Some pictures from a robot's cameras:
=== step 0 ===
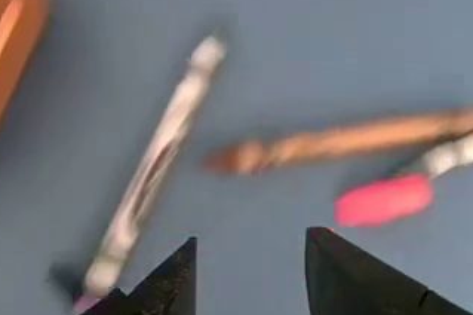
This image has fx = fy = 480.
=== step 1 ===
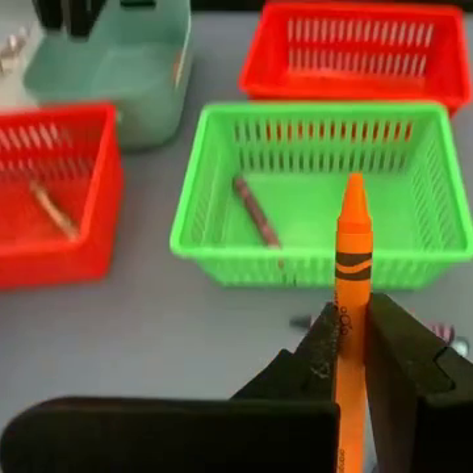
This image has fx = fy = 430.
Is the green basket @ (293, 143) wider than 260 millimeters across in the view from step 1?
no

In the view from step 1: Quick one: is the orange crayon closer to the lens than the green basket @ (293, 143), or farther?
closer

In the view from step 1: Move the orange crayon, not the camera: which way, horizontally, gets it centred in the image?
left

